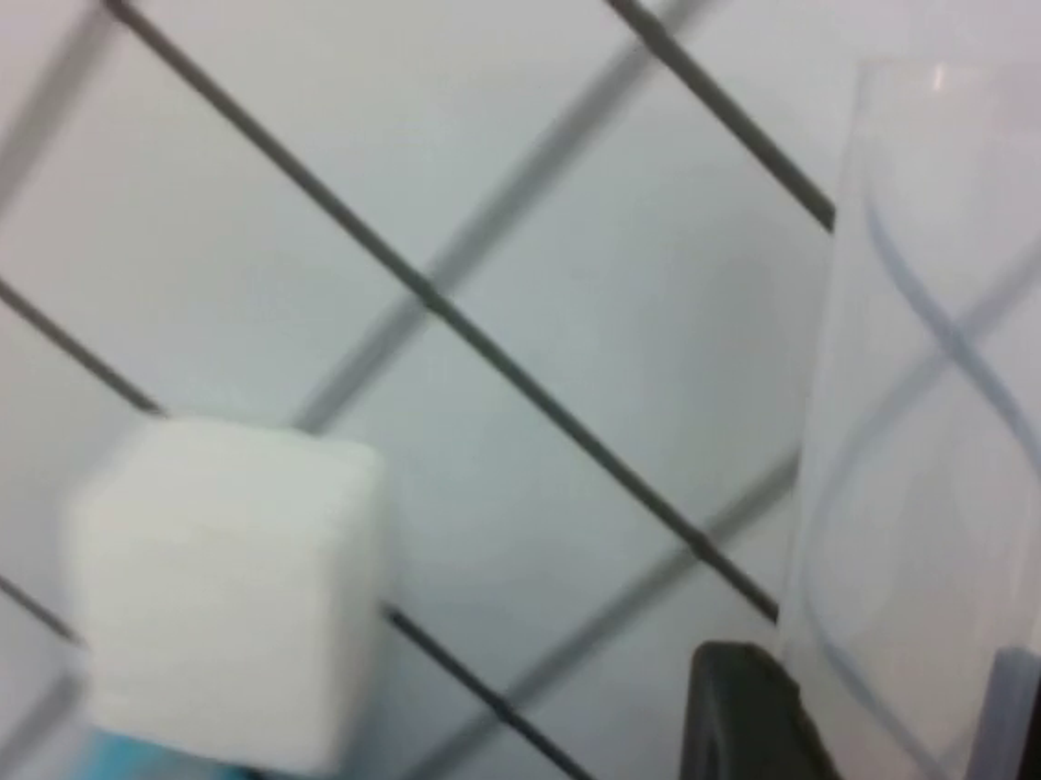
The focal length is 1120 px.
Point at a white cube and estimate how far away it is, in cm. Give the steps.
Location: (228, 569)
Edges: (196, 753), (249, 428)
Apparent size = √((249 - 196)² + (753 - 428)²) = 329 px
Actual size ≈ 5.0 cm
Distance = focal length · actual size / apparent size = 1120 · 5.0 / 329 = 17.0 cm
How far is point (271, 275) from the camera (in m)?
0.17
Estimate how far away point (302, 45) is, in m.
0.15
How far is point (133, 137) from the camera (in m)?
0.17
